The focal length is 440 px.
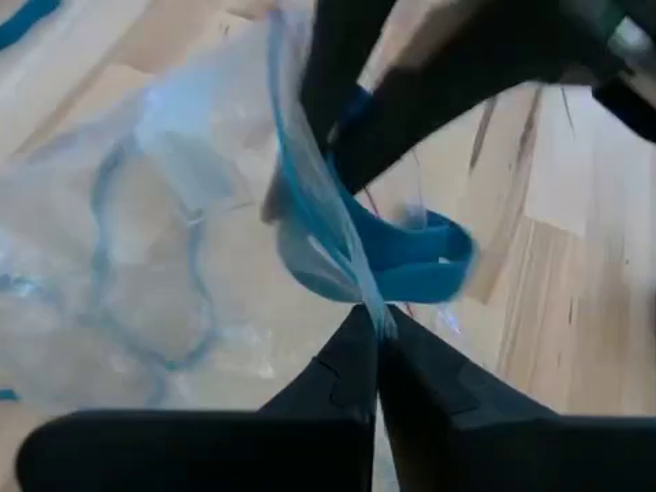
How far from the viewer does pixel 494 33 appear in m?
0.088

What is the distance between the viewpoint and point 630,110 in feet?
0.442

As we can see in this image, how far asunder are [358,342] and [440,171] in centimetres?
25.0

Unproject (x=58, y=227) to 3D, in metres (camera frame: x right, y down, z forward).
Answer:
(-0.144, -0.010, 0.232)

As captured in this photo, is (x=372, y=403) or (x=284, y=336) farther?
(x=284, y=336)

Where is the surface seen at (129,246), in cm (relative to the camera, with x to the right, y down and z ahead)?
(-10.5, 0.0, 23.2)

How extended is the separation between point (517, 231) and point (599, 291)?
0.064 meters

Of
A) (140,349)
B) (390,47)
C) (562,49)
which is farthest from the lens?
(390,47)

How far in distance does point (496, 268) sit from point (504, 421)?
0.799ft

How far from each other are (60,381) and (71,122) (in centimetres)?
17.1

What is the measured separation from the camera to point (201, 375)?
218mm

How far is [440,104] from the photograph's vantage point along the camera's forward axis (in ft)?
0.333

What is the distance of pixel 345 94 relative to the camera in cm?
10.3

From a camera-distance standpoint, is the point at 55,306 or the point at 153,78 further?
the point at 153,78

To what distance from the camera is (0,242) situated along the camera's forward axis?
0.232m

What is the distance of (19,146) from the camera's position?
10.82 inches

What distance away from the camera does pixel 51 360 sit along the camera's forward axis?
0.212 m
